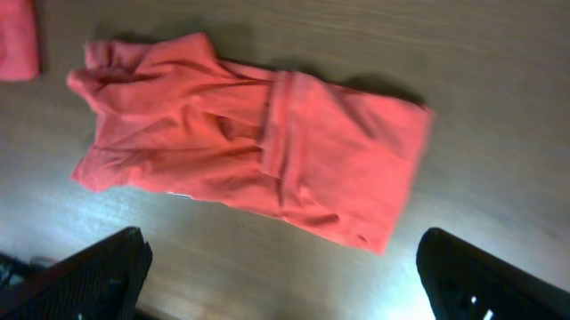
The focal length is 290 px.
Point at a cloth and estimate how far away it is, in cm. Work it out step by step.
Pixel: (281, 145)
Edges: (83, 98), (414, 170)
Apparent size = sqrt((414 - 83)^2 + (170 - 98)^2) = 339 px
Physical size ≈ 43.2 cm
Depth = focal length * physical size / apparent size = 290 * 43.2 / 339 = 37.0 cm
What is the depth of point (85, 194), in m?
0.483
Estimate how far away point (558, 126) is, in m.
0.308
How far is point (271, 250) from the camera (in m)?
0.410
